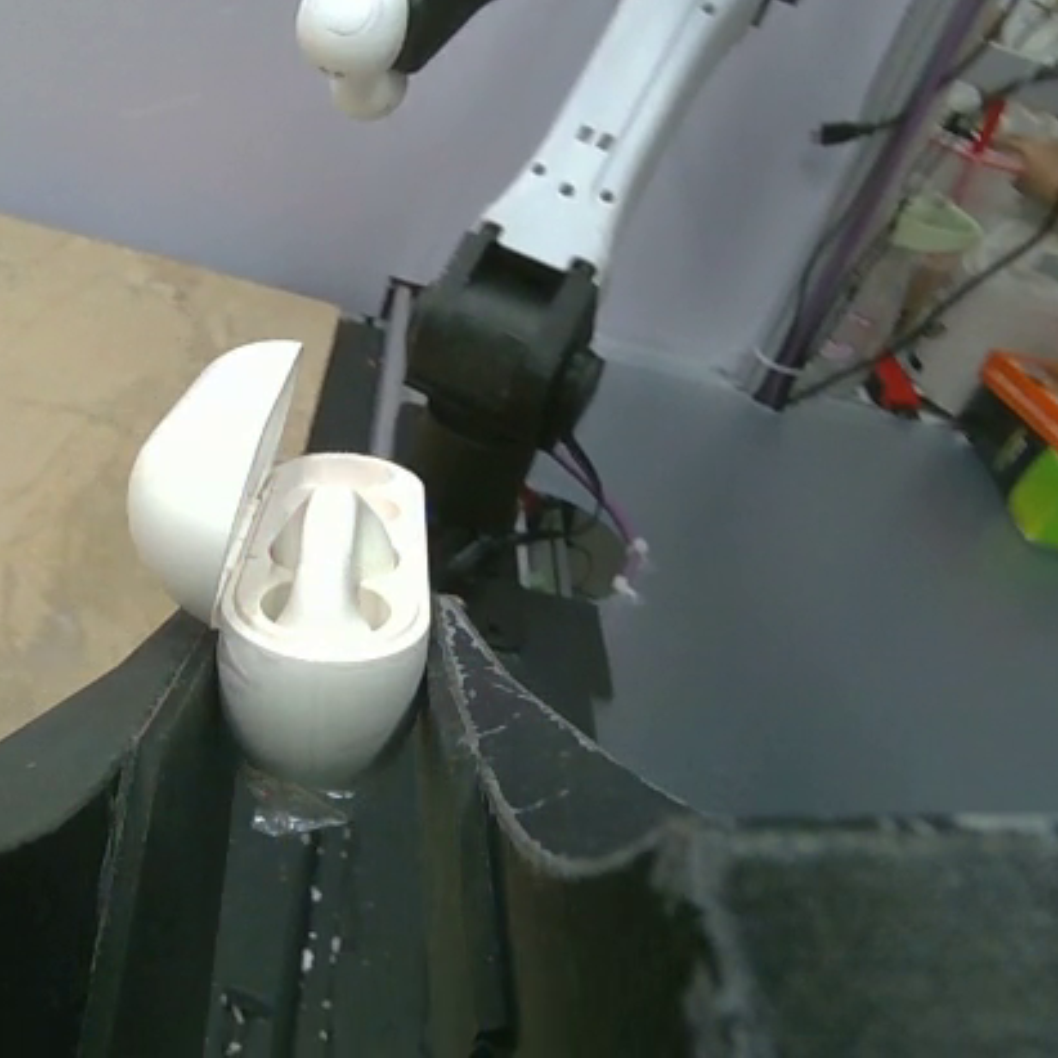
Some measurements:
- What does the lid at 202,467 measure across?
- about 0.5 inches
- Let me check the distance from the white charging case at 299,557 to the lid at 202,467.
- about 0.6 inches
